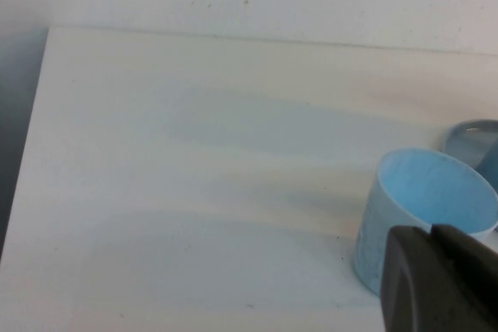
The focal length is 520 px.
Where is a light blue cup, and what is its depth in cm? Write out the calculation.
Pixel: (420, 208)
Edges: (356, 238), (477, 172)
Span in pixels = √((477 − 356)² + (238 − 172)²) = 138 px
Physical span ≈ 9.0 cm
Distance = focal length × physical span / span in pixels = 520 × 9.0 / 138 = 33.9 cm
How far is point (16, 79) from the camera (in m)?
0.600
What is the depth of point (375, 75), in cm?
60.6
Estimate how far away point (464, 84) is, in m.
0.631
